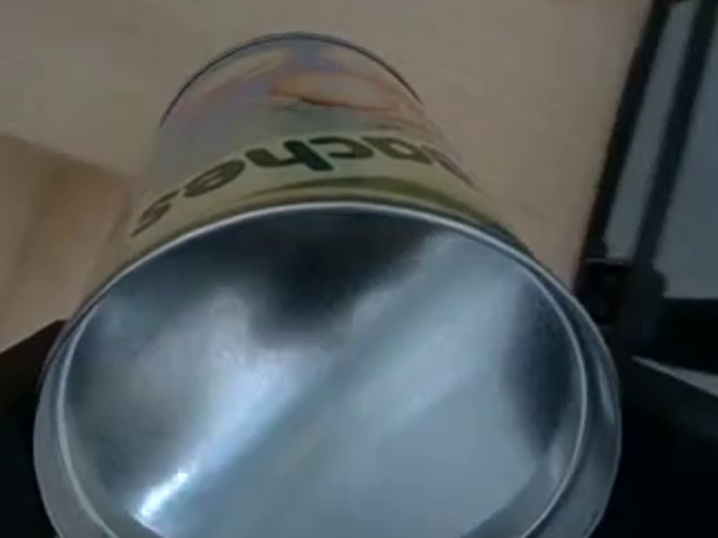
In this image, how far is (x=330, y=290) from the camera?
80 mm

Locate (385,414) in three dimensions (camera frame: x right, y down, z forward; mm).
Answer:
(3, 17, 86)

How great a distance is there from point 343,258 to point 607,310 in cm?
22.1

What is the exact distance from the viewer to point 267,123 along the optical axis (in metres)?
0.095

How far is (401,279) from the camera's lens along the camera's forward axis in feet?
0.261

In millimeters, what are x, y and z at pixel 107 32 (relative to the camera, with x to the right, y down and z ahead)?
(-76, -71, 206)

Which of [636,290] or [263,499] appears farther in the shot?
[636,290]

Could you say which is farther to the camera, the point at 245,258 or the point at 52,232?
the point at 52,232

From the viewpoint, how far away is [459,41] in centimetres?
26.7

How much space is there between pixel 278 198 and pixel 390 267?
0.048ft

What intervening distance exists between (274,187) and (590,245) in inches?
9.64

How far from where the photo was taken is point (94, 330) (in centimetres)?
7.9

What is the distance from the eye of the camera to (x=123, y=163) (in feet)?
0.693

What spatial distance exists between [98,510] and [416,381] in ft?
0.139

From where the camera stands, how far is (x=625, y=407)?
0.292 ft

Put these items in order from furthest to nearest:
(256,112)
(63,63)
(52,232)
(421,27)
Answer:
1. (52,232)
2. (421,27)
3. (63,63)
4. (256,112)

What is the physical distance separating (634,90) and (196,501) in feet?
0.883

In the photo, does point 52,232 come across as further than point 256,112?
Yes

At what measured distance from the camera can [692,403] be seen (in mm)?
86

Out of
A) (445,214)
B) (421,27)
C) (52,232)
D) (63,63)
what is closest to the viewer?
(445,214)

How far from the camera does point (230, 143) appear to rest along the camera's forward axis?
9.1cm

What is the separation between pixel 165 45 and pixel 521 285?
17.0 centimetres

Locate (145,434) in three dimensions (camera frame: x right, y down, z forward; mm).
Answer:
(-26, 20, 85)
